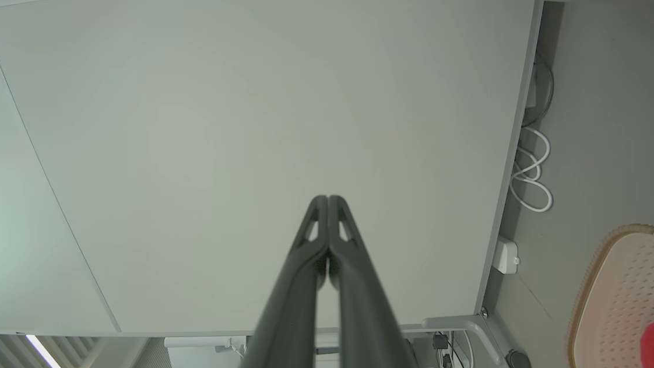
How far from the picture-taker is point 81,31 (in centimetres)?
57.5

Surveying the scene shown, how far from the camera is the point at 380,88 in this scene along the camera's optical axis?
0.621 metres

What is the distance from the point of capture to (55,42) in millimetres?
582

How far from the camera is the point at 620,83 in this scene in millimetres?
463

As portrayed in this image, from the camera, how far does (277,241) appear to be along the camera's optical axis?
78.5 cm

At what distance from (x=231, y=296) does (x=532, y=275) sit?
852mm

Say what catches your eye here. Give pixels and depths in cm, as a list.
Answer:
- white box (204, 361): 105.9 cm

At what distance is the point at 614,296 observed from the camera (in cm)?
37.8

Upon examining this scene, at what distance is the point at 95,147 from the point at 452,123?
84.4 cm

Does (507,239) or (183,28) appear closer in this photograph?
(183,28)

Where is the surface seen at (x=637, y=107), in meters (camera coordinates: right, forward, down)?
(0.510, 0.437, -0.127)

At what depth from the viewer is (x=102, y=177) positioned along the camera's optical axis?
70.9 centimetres

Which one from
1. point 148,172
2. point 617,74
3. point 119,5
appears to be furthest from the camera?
point 148,172

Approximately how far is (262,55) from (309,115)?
155mm

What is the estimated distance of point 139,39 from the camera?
58.4cm

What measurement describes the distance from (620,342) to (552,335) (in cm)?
30.1

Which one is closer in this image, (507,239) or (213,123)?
(213,123)

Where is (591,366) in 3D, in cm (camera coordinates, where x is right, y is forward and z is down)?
(40.3, 39.9, 27.8)
